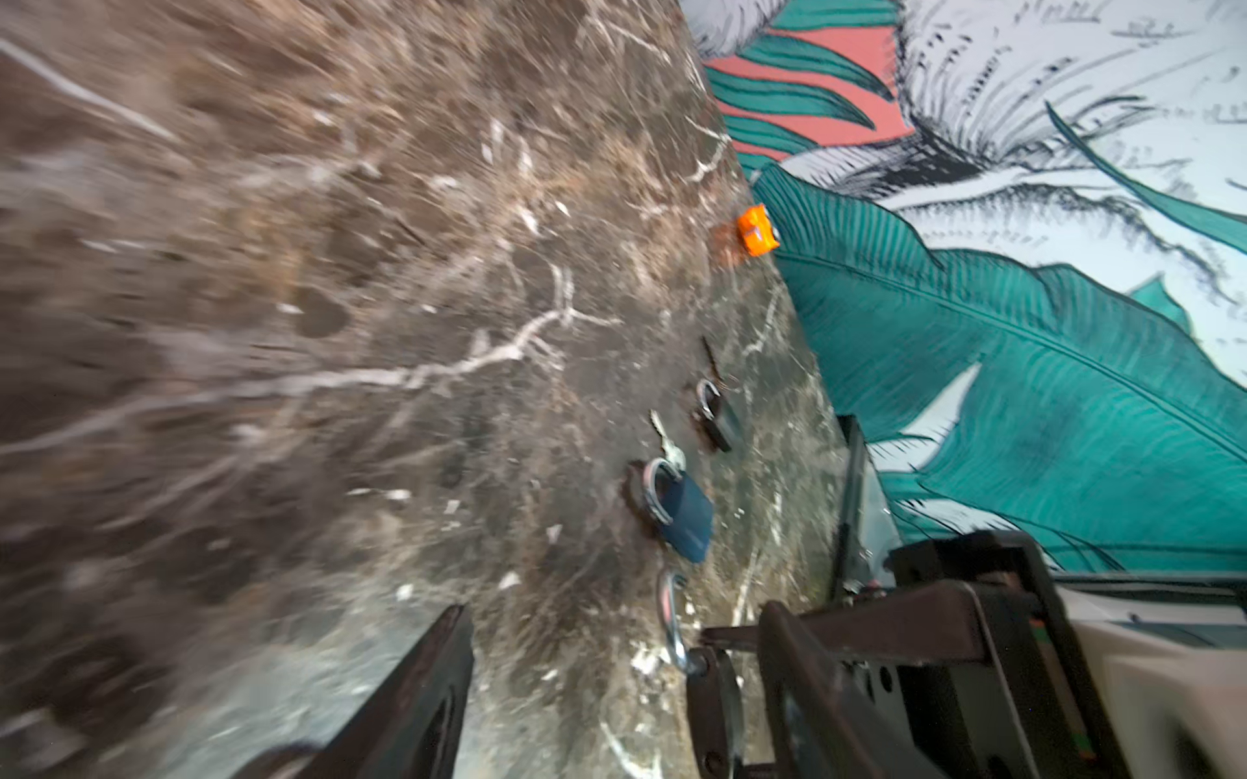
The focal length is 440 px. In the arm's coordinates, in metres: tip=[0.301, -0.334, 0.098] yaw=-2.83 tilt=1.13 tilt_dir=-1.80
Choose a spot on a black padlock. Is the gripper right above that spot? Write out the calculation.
Black padlock: at (716, 415)
Going straight down, the gripper lands at: (423, 616)
Gap right in the picture ≈ 0.191 m
Gap up in the picture ≈ 0.111 m
Picture right, in the arm's axes = (cos(yaw), sin(yaw)) = (cos(-2.83), sin(-2.83)) = (-0.952, -0.307)
Picture up, in the arm's axes = (-sin(yaw), cos(yaw)) = (0.307, -0.952)
Move = gap right × picture right + gap up × picture up = 0.191 × (-0.952, -0.307) + 0.111 × (0.307, -0.952) = (-0.148, -0.164) m
Goal = tip + move = (0.301, -0.334) + (-0.148, -0.164) = (0.153, -0.498) m
Length of the move = √((-0.148)² + (-0.164)²) = 0.221 m
Lined up (within 0.02 m)? 0.221 ≥ 0.02, so no
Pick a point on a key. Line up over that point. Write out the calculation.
Key: at (673, 452)
Going straight down, the gripper lands at: (423, 616)
Gap right in the picture ≈ 0.148 m
Gap up in the picture ≈ 0.079 m
Picture right, in the arm's axes = (cos(yaw), sin(yaw)) = (cos(-2.83), sin(-2.83)) = (-0.952, -0.307)
Picture up, in the arm's axes = (-sin(yaw), cos(yaw)) = (0.307, -0.952)
Move = gap right × picture right + gap up × picture up = 0.148 × (-0.952, -0.307) + 0.079 × (0.307, -0.952) = (-0.117, -0.121) m
Goal = tip + move = (0.301, -0.334) + (-0.117, -0.121) = (0.184, -0.455) m
Length of the move = √((-0.117)² + (-0.121)²) = 0.168 m
Lined up before the move (within 0.02 m)? 0.168 ≥ 0.02, so no
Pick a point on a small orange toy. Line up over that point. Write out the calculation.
Small orange toy: at (755, 228)
Going straight down, the gripper lands at: (423, 616)
Gap right in the picture ≈ 0.282 m
Gap up in the picture ≈ 0.318 m
Picture right, in the arm's axes = (cos(yaw), sin(yaw)) = (cos(-2.83), sin(-2.83)) = (-0.952, -0.307)
Picture up, in the arm's axes = (-sin(yaw), cos(yaw)) = (0.307, -0.952)
Move = gap right × picture right + gap up × picture up = 0.282 × (-0.952, -0.307) + 0.318 × (0.307, -0.952) = (-0.171, -0.389) m
Goal = tip + move = (0.301, -0.334) + (-0.171, -0.389) = (0.130, -0.723) m
Length of the move = √((-0.171)² + (-0.389)²) = 0.425 m
Lined up before the move (within 0.02 m)? 0.425 ≥ 0.02, so no
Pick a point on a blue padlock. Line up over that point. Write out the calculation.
Blue padlock: at (677, 504)
Going straight down, the gripper lands at: (423, 616)
Gap right in the picture ≈ 0.135 m
Gap up in the picture ≈ 0.047 m
Picture right, in the arm's axes = (cos(yaw), sin(yaw)) = (cos(-2.83), sin(-2.83)) = (-0.952, -0.307)
Picture up, in the arm's axes = (-sin(yaw), cos(yaw)) = (0.307, -0.952)
Move = gap right × picture right + gap up × picture up = 0.135 × (-0.952, -0.307) + 0.047 × (0.307, -0.952) = (-0.114, -0.086) m
Goal = tip + move = (0.301, -0.334) + (-0.114, -0.086) = (0.187, -0.420) m
Length of the move = √((-0.114)² + (-0.086)²) = 0.143 m
Lined up before the move (within 0.02 m)? 0.143 ≥ 0.02, so no
